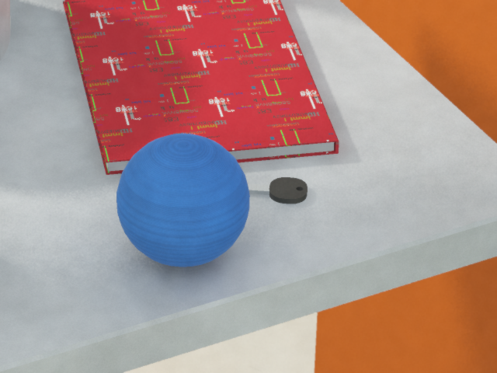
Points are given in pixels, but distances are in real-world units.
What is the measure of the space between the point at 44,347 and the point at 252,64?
293 millimetres

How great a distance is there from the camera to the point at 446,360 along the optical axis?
2.131 metres

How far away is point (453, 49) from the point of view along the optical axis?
1.963 m

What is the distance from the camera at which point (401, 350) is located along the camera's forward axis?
7.266 feet

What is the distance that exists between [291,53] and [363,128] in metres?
0.083

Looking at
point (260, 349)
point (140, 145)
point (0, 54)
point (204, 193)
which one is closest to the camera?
point (204, 193)

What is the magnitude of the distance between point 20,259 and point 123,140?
0.119 metres

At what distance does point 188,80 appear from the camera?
52.67 inches

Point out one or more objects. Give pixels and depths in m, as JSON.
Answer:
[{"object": "key", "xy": [283, 189], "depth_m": 1.254}]

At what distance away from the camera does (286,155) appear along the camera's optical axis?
1.288 meters

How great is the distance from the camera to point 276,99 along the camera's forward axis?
4.339 ft

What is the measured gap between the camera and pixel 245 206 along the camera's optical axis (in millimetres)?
1173

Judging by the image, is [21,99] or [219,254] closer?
[219,254]

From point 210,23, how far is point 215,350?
3.958 feet

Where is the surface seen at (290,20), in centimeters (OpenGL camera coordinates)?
(2.7, 10.9, -142.0)

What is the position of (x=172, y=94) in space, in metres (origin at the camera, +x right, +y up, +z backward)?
(-0.046, 0.056, -1.324)

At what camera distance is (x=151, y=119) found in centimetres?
130.1

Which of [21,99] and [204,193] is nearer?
[204,193]
